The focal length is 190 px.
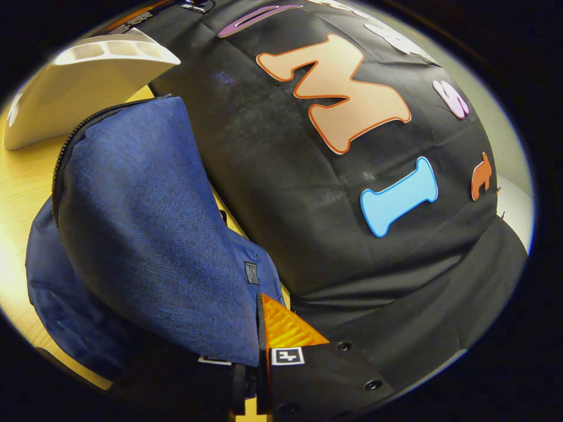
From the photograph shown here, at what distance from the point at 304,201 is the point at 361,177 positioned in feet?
0.598

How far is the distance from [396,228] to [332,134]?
0.389 m

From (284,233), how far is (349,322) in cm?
63.0

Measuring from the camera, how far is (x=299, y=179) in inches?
19.55

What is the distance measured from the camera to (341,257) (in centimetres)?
57.3

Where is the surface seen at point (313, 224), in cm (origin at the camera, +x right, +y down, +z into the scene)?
(9.3, 4.3, 53.7)

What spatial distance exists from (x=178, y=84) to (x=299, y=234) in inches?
26.59

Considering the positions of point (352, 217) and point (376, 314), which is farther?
point (376, 314)

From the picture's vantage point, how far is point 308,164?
48.2 cm

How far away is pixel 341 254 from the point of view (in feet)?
1.868

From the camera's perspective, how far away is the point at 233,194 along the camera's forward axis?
1.716ft

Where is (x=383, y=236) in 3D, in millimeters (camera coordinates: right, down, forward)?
(335, 90, 546)

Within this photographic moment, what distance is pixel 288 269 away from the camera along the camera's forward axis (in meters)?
0.598

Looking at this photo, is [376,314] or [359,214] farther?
[376,314]

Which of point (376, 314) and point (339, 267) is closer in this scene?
point (339, 267)

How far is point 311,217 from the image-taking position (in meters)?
0.531

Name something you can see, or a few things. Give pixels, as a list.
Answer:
- blue fabric schoolbag [153, 234]

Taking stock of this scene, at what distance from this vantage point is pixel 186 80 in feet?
1.301
